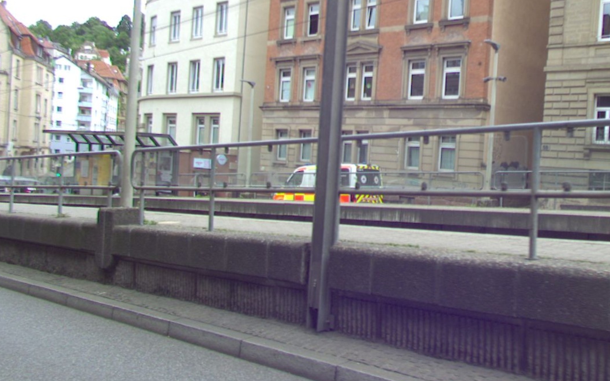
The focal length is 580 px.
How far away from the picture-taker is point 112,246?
23.4ft

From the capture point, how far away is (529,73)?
26992 mm

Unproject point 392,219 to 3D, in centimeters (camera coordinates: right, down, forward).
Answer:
(218, 71, 1412)

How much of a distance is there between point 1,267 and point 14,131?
7282cm

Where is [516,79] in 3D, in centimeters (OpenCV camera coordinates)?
(1006, -514, 2612)

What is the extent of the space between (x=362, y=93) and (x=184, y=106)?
606 inches

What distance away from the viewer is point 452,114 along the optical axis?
82.0 ft

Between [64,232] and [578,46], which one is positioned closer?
[64,232]

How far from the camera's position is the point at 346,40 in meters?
4.72

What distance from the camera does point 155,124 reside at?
42362 mm

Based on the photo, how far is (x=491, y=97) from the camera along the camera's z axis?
554 inches

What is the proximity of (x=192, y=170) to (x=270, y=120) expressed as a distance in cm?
805

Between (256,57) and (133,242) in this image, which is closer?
(133,242)

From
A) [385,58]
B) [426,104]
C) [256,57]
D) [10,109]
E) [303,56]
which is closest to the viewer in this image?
[426,104]

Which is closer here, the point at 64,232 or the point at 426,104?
the point at 64,232

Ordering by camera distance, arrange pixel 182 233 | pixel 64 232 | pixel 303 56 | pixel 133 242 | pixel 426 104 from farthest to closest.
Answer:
pixel 303 56 > pixel 426 104 > pixel 64 232 > pixel 133 242 > pixel 182 233

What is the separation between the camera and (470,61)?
24.4m

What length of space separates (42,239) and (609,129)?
23341mm

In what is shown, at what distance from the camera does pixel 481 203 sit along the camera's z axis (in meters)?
14.3

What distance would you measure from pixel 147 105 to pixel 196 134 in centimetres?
638

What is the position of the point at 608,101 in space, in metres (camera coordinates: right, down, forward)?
(13.51, -3.87, 24.03)

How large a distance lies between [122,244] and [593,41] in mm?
19759

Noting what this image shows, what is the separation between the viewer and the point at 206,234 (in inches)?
230
